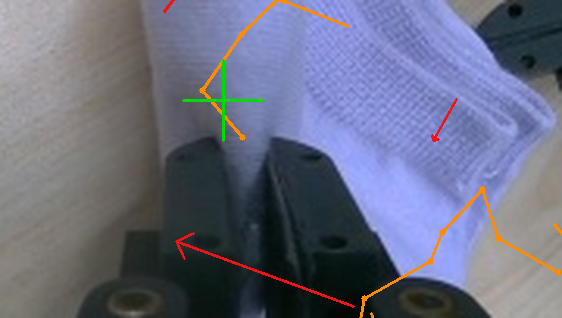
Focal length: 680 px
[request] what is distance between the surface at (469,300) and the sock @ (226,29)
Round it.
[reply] around 5 centimetres
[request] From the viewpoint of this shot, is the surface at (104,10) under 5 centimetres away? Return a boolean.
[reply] false
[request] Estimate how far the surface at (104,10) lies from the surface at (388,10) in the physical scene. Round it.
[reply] around 6 centimetres
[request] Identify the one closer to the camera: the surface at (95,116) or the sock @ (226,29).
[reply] the sock @ (226,29)
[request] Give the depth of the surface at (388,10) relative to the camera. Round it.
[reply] around 14 centimetres
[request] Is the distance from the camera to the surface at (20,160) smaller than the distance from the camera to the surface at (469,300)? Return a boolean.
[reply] false
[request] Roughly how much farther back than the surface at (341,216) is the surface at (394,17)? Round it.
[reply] around 5 centimetres
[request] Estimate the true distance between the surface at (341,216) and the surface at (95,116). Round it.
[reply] around 6 centimetres
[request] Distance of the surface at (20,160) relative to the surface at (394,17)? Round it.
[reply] around 8 centimetres
